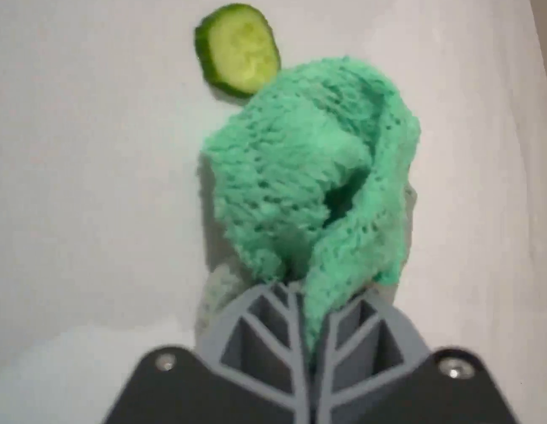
Query: Who's closer to the camera, the cucumber slice seen at (240, 50) or the spot at (114, 361)?
Result: the spot at (114, 361)
Query: Compare the teal-green cloth seen at (310, 172) with the spot at (537, 400): which one is closer to the camera?
Result: the teal-green cloth seen at (310, 172)
Query: Estimate the real-world distance between the spot at (534, 166) and the cucumber slice seen at (240, 50).
Result: 45.1 cm
Query: How far does the camera sit from the spot at (262, 104)?
Result: 10.9 cm
Query: What is the direct line distance between the teal-green cloth seen at (310, 172) and the spot at (114, 361)?
Result: 6.1 cm
Query: Is the spot at (534, 166) farther from the camera than the spot at (84, 310)? True or false?
Result: true
